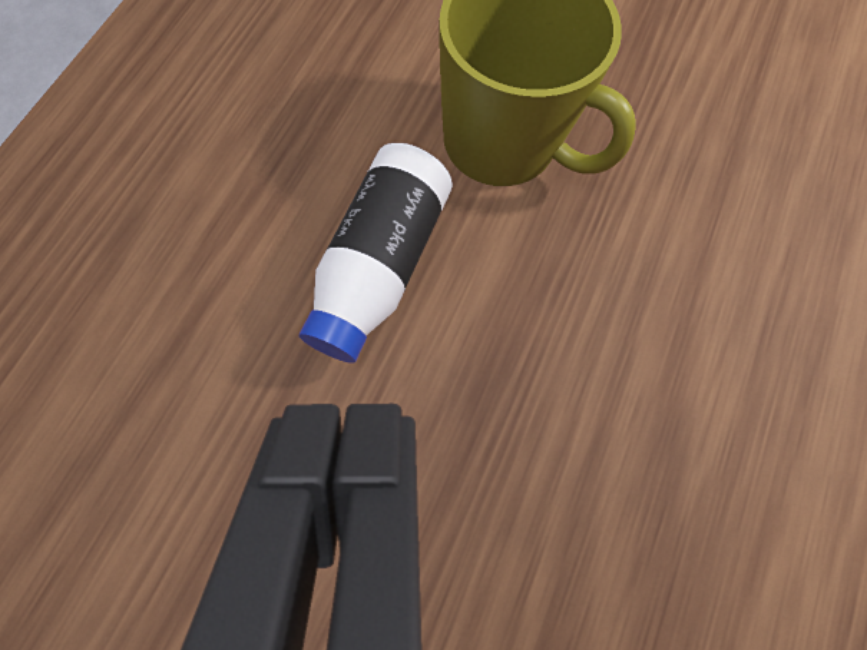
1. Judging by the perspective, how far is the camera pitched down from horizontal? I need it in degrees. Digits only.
71
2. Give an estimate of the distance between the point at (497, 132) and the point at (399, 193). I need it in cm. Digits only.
5.7
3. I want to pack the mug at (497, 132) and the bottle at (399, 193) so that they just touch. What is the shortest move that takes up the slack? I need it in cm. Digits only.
2.2
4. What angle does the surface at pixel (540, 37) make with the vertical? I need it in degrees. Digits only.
6
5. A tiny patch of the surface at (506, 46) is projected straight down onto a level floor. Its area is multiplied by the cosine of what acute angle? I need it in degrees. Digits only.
84
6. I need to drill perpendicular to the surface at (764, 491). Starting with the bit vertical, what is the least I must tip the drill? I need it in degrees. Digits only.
0
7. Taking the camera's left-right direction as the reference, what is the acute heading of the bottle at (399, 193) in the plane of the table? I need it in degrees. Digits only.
68
